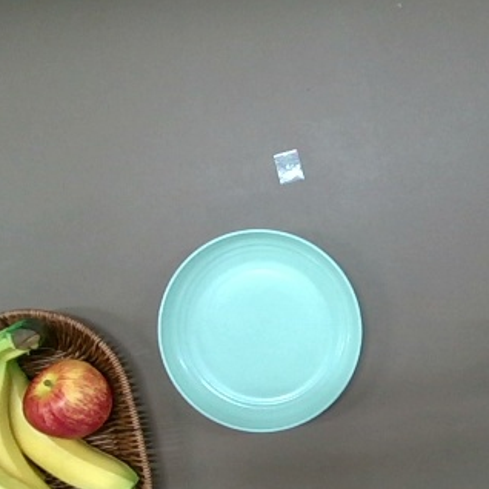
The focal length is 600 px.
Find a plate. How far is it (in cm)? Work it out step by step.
Position in the image: (259, 320)
Opposite edges: (159, 330), (362, 330)
Size in pixels = 362 - 159 = 203 px
Actual size: about 19.8 cm
Distance = focal length * actual size / size in pixels = 600 * 19.8 / 203 = 58.5 cm
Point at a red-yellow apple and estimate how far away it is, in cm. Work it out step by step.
Position in the image: (69, 397)
Opposite edges: (23, 399), (111, 399)
Size in pixels = 111 - 23 = 88 px
Actual size: about 8.0 cm
Distance = focal length * actual size / size in pixels = 600 * 8.0 / 88 = 54.5 cm
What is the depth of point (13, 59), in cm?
59.8
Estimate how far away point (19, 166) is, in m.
0.605
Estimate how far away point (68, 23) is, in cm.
59.1
